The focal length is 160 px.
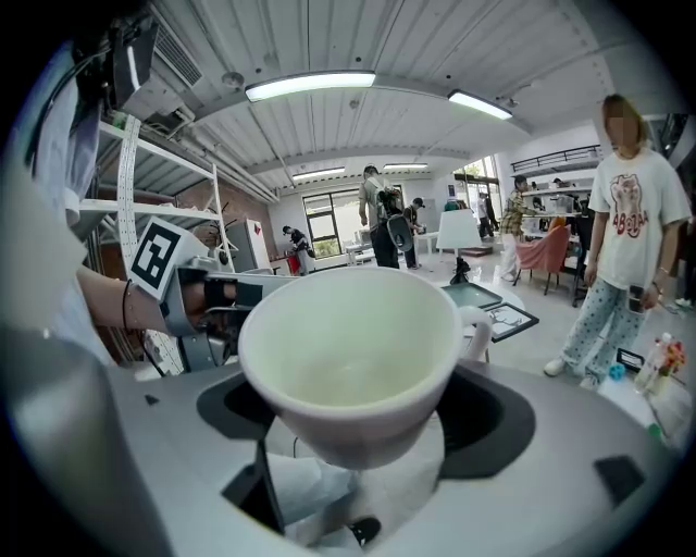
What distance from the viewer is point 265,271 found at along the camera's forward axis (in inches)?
58.92

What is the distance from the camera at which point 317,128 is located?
7.025ft

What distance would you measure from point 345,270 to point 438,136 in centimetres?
427.9

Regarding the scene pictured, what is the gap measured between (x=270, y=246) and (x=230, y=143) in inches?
109.89

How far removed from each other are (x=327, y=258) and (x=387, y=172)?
3.197m

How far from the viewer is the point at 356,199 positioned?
479.3 centimetres

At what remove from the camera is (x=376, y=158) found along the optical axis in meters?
3.456

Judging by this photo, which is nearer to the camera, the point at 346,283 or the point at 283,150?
the point at 346,283

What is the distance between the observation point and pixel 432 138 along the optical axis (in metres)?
2.704

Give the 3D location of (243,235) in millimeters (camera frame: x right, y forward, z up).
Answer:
(-1527, 2014, 581)

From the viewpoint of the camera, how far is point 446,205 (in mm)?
4773

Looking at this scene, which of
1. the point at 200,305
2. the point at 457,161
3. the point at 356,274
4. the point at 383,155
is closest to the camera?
the point at 356,274

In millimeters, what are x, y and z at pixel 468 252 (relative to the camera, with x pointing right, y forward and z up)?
(2994, 3715, 624)

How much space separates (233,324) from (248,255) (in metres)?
2.382

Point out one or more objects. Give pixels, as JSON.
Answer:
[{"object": "empty cup", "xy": [353, 356]}]

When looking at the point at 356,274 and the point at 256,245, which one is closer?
the point at 356,274

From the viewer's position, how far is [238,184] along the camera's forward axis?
8.776ft

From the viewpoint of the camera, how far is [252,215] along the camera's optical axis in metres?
3.430
